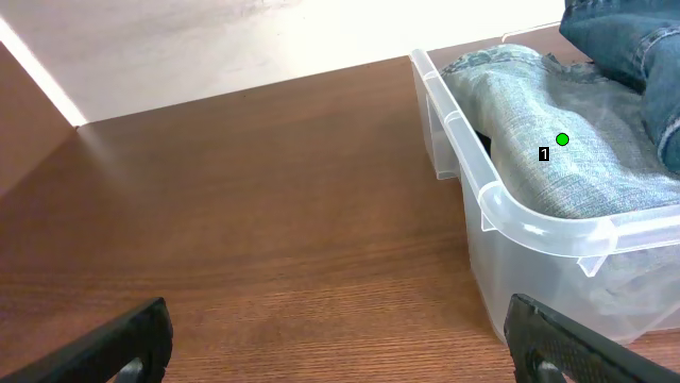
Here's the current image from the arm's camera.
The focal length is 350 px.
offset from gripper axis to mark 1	13 centimetres to the right; 1 centimetre up
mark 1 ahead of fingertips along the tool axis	12 centimetres
